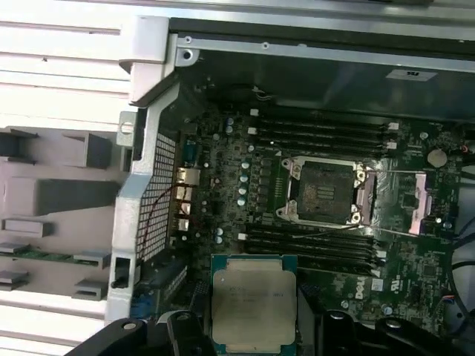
### 56mm wide hole, the cpu socket pass or not
(yes/no)
no

### Let me know the depth of the cpu socket.
The cpu socket sits 325mm from the camera.

